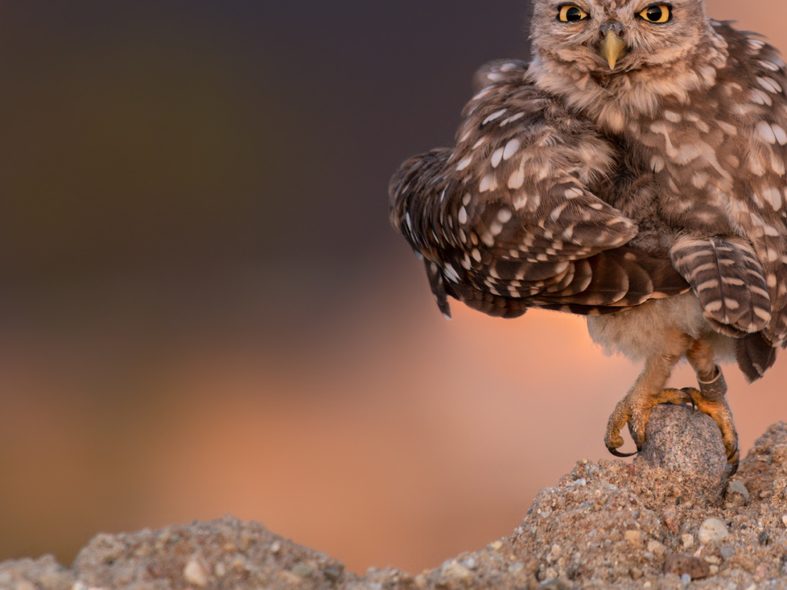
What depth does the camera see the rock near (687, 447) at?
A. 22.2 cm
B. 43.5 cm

B

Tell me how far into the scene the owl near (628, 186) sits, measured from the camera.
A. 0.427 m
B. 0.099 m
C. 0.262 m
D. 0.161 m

A

